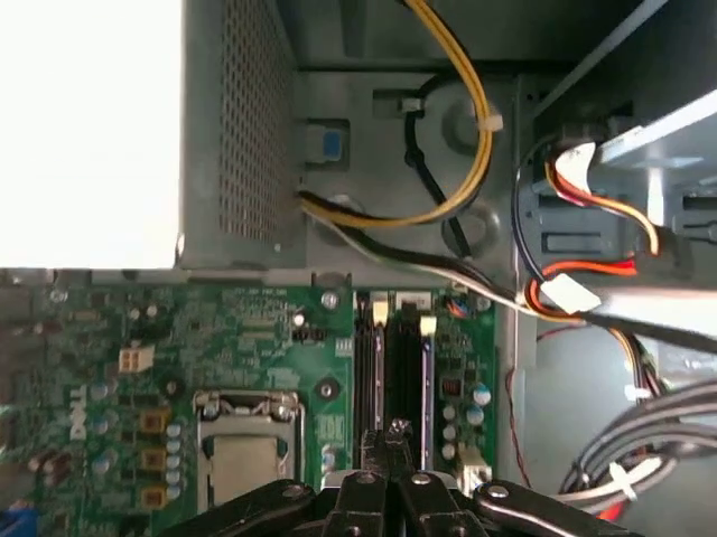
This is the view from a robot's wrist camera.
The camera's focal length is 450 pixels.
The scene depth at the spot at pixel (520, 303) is 19.8 centimeters.
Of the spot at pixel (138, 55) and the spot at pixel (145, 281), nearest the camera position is the spot at pixel (138, 55).
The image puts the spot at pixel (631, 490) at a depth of 15.4 centimeters.
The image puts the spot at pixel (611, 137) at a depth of 14.6 centimeters.
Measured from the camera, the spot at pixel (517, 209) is 15.5 centimeters away.
